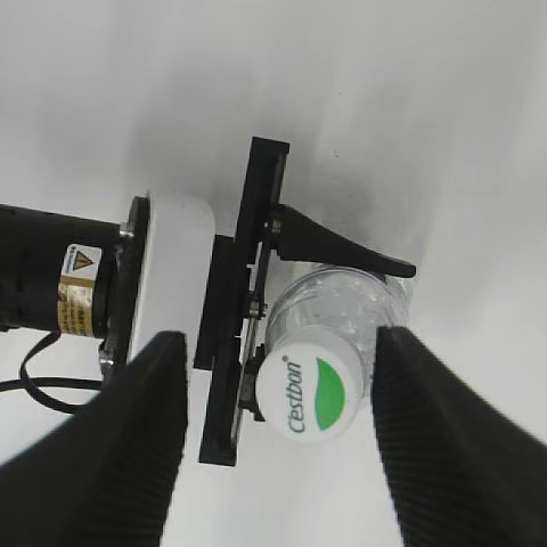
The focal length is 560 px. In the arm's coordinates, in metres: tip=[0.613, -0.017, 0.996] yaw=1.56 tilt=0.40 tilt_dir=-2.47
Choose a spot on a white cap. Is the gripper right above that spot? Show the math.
White cap: at (310, 384)
Going straight down, the gripper lands at: (340, 292)
Offset right in the picture ≈ -0.001 m
Offset up in the picture ≈ -0.016 m
Picture right, in the arm's axes = (cos(yaw), sin(yaw)) = (cos(1.56), sin(1.56)) = (0.011, 1.000)
Picture up, in the arm's axes = (-sin(yaw), cos(yaw)) = (-1.000, 0.011)
Move = offset right * picture right + offset up * picture up = -0.001 * (0.011, 1.000) + (-0.016) * (-1.000, 0.011) = (0.016, -0.001) m
Target = tip + move = (0.613, -0.017) + (0.016, -0.001) = (0.629, -0.018) m
Distance to move = sqrt(0.016^2 + (-0.001)^2) = 0.016 m
Lined up (within 0.02 m)? 0.016 < 0.02, so yes
